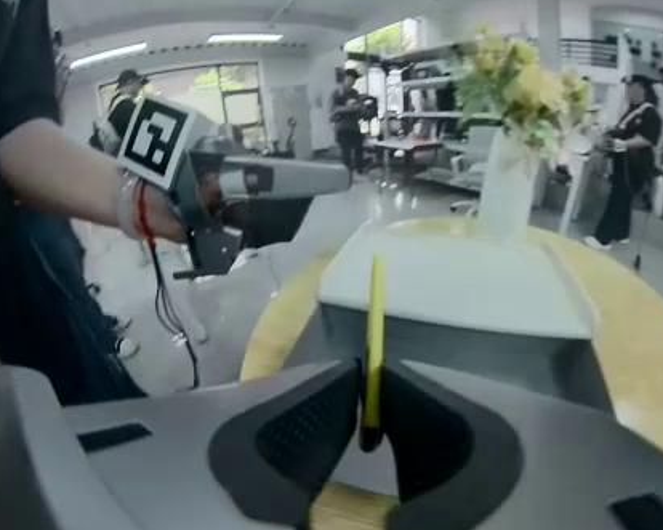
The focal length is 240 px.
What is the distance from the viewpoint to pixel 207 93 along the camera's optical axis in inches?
175.21

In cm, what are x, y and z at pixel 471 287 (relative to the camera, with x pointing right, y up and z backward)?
(13.3, -2.4, -20.6)

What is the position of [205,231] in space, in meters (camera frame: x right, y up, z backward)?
(-0.108, 0.027, -0.199)

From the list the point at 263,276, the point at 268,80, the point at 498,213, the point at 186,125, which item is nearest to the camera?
the point at 186,125

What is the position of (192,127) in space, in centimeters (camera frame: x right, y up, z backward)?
(-10.6, 9.8, -15.4)

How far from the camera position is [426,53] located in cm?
221.0

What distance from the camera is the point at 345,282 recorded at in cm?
23.3

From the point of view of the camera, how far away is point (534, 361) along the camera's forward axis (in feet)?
0.601

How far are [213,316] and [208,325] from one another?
78 millimetres

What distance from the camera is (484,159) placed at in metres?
1.979

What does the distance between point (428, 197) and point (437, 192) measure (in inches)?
9.25

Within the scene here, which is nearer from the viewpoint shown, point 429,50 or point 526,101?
point 526,101

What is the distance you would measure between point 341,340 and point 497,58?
35.3cm

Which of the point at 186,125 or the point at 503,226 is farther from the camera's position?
the point at 503,226

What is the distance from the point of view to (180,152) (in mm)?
156

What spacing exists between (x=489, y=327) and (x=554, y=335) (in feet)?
0.195

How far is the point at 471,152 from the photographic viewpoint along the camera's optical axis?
204.4cm

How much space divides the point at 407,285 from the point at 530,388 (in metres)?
0.161

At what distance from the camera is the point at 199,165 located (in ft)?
0.552

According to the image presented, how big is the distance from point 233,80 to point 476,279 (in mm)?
6437

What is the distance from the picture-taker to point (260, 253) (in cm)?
219.3

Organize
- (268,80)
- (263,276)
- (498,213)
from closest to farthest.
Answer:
1. (498,213)
2. (263,276)
3. (268,80)

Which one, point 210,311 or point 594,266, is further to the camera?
point 210,311
